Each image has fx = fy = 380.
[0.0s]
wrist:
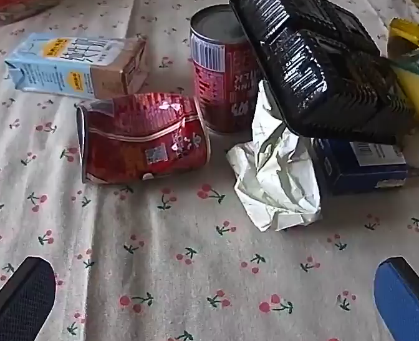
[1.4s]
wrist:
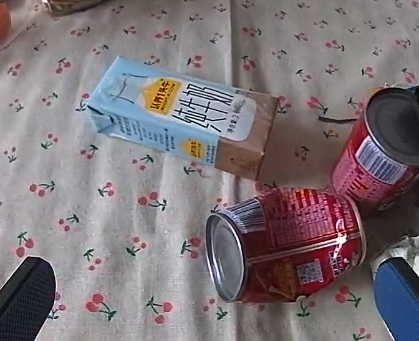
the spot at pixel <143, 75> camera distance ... 23.2 cm
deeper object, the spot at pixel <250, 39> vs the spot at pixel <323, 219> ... the spot at pixel <250, 39>
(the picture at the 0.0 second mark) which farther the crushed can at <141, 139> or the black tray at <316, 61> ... the crushed can
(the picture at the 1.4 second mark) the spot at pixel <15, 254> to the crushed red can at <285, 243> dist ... 16.0 cm
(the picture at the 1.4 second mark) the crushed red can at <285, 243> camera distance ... 19.3 cm
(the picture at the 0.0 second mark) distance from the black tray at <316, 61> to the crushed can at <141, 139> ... 11.5 cm
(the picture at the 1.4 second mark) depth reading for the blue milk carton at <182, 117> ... 22.0 cm
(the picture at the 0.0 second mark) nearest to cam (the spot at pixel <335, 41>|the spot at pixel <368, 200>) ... the spot at pixel <335, 41>
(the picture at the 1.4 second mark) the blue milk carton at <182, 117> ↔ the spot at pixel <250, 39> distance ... 13.3 cm
